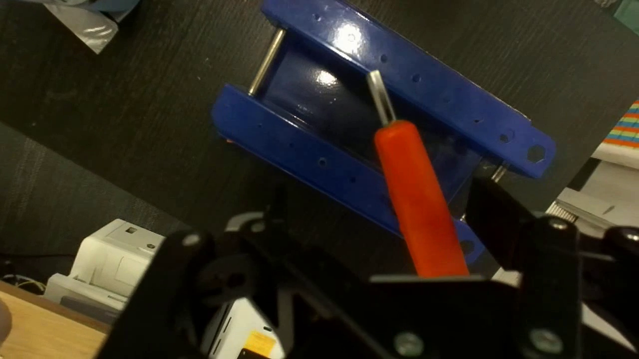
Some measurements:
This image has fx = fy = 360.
Judging by eye, the point at (x=191, y=46) is 280 millimetres from the camera.
Of the two, the point at (x=584, y=132) and the point at (x=18, y=282), the one nearest the camera is the point at (x=584, y=132).
Between the point at (x=92, y=222) and the point at (x=151, y=113), the one lying at greater depth is the point at (x=92, y=222).
The extra depth of the point at (x=139, y=276) over the point at (x=515, y=37) is 872 millimetres.
